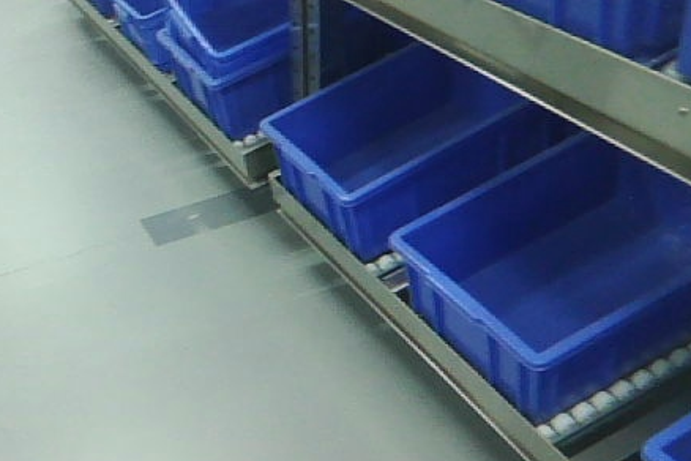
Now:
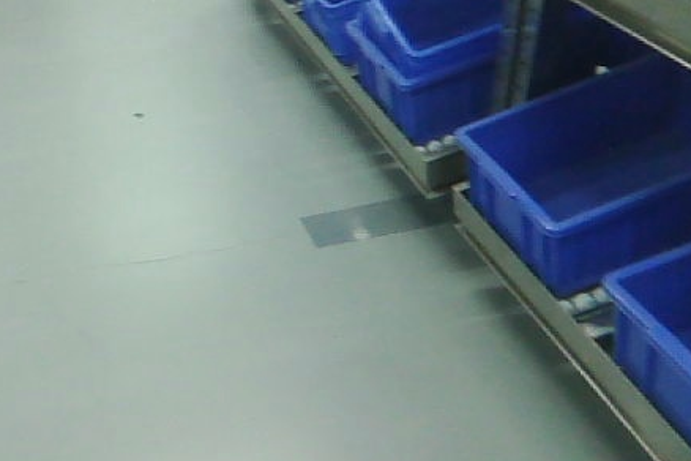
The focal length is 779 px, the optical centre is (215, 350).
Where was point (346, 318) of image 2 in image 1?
[189, 306]
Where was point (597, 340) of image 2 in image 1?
[398, 294]
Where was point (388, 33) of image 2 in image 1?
[193, 38]
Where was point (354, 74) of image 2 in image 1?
[172, 81]
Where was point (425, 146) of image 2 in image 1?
[241, 140]
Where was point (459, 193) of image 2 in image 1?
[274, 180]
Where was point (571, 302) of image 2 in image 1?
[376, 264]
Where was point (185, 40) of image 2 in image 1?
[13, 62]
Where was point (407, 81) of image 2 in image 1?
[215, 81]
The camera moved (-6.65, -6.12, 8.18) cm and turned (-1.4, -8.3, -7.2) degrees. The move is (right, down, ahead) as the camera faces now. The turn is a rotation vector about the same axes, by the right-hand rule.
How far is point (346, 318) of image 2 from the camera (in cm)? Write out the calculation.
In image 1: (189, 306)
Lens distortion: small
Corrected for the turn = (189, 306) rotated by (1.4, 8.3, 7.2) degrees = (309, 291)
Shift in x = 309 - 346 = -37 px
Pixels from centre = 309 - 215 = 94 px
Depth = (focal length * move right - pixels from centre * move ahead) / shift = (779 * (-6.65) - 94 * 8.18) / (-37) = (-5180.35 - 768.92) / (-37) = -5949.27 / (-37) = 160.8 cm
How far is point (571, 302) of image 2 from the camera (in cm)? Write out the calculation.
In image 1: (376, 264)
Lens distortion: small
Corrected for the turn = (376, 264) rotated by (1.4, 8.3, 7.2) degrees = (510, 270)
Shift in x = 510 - 571 = -61 px
Pixels from centre = 510 - 215 = 295 px
Depth = (focal length * move right - pixels from centre * move ahead) / shift = (779 * (-6.65) - 295 * 8.18) / (-61) = (-5180.35 - 2413.1) / (-61) = -7593.45 / (-61) = 124.5 cm
